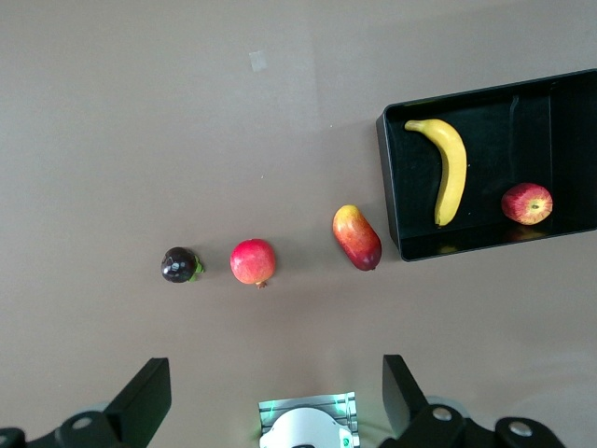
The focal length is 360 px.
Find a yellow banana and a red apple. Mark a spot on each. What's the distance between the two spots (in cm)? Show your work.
Yellow banana: pixel (436, 130), depth ~ 59.4 cm
Red apple: pixel (527, 203), depth ~ 59.0 cm
Offset across the image ~ 19.2 cm
Depth offset = 59.4 - 59.0 = 0.4 cm
Straight-line distance = sqrt(offset across the image**2 + depth offset**2) = sqrt(19.2**2 + 0.4**2) = 19.2 cm
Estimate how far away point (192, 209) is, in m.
0.65
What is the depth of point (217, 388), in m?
0.72
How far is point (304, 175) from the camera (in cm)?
63.8
